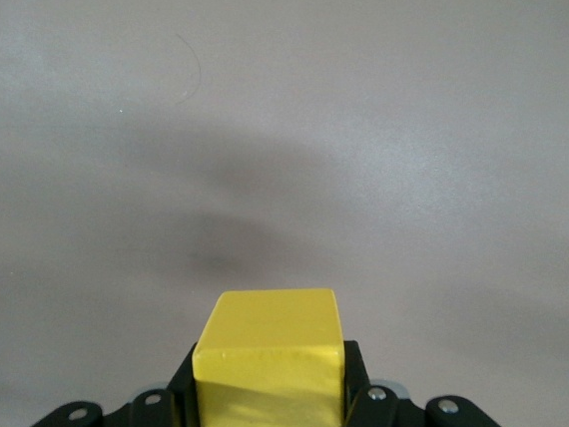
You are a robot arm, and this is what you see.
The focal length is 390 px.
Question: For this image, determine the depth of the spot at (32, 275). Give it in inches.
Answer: Its depth is about 14 in.

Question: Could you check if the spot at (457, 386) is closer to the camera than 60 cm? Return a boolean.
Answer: True

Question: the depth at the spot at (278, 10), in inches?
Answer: It's 12 in away.

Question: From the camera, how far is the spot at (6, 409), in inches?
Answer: The spot at (6, 409) sits about 15 in away.

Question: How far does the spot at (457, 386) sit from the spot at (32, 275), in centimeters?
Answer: Around 40 cm.

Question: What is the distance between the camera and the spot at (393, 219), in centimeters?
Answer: Approximately 33 cm.

